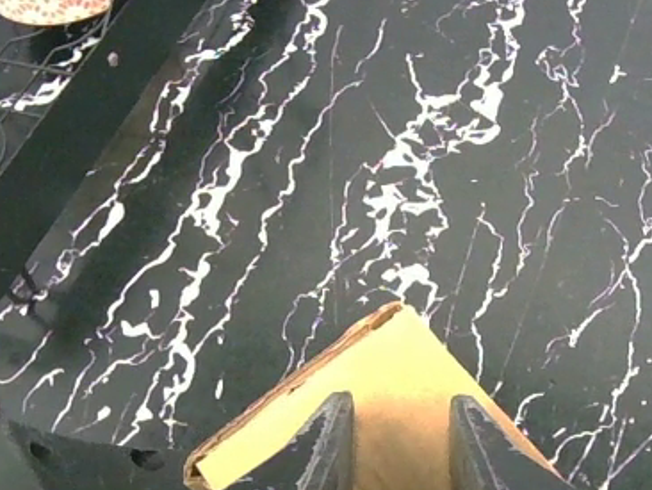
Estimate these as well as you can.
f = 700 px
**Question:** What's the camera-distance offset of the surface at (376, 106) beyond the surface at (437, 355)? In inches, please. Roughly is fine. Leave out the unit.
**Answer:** 12

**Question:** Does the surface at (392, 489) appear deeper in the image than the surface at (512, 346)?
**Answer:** no

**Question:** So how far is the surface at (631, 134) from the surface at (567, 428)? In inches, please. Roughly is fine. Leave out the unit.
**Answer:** 8

